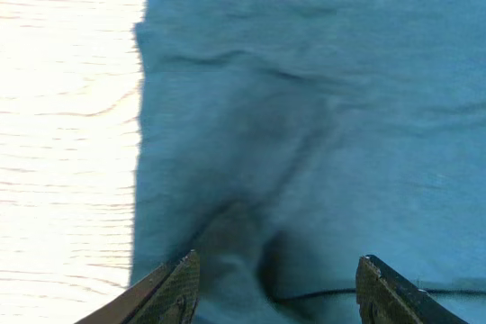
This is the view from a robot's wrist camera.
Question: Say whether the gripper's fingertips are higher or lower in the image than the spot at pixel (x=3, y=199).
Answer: lower

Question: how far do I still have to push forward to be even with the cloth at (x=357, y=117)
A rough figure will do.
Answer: about 4in

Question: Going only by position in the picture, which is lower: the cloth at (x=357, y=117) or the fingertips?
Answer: the fingertips

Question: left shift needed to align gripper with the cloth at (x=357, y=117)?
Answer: no

